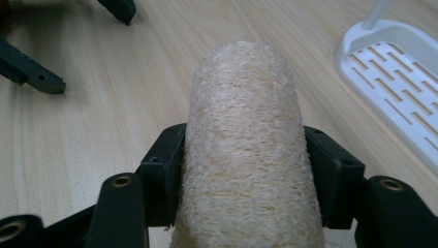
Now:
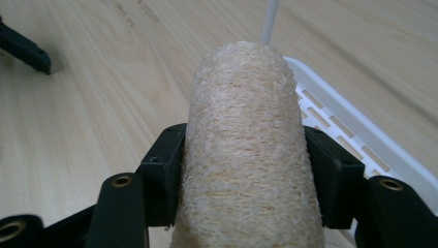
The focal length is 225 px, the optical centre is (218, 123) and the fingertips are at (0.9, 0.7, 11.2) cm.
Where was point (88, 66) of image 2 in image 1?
[167, 20]
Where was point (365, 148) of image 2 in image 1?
out of view
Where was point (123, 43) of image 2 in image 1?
[203, 0]
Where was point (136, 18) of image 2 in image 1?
out of view
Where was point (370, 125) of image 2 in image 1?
out of view
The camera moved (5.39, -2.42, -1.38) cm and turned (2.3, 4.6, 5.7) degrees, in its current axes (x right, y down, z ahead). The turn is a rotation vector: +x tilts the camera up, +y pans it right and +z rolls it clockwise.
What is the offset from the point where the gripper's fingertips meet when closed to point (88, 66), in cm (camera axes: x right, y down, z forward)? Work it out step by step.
Same point in image 1: (167, 20)
Lens distortion: small
Corrected for the turn = (167, 20) rotated by (-2.3, -4.6, -5.7) degrees = (139, 35)
Parallax in x = 139 - 88 = 51 px
Pixels from centre = 139 - 218 = -79 px
Depth = (focal length * move right - pixels from centre * move ahead) / parallax = (225 * 5.39 - (-79) * (-1.38)) / 51 = (1212.75 - 109.02) / 51 = 1103.73 / 51 = 21.6 cm
Right of the camera = (x - centre x) * depth / focal length = (88 - 218) * 21.6 / 225 = -12.5 cm
Down from the camera = (y - centre y) * depth / focal length = (66 - 123) * 21.6 / 225 = -5.5 cm
Offset = (right, down, depth) - fingertips = (-12.5, -5.5, 21.6) - (0.9, 0.7, 11.2) = (-13.4, -6.2, 10.4) cm
Between the fingers? no
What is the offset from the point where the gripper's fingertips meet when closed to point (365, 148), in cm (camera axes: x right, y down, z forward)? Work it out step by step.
Same point in image 1: out of view, so can't triangulate
Depth: about 16.5 cm
Right of the camera = (x - centre x) * depth / focal length = (365 - 218) * 16.5 / 225 = 10.8 cm
Down from the camera = (y - centre y) * depth / focal length = (148 - 123) * 16.5 / 225 = 1.8 cm
Offset = (right, down, depth) - fingertips = (10.8, 1.8, 16.5) - (0.9, 0.7, 11.2) = (9.9, 1.1, 5.3) cm
Between the fingers? no
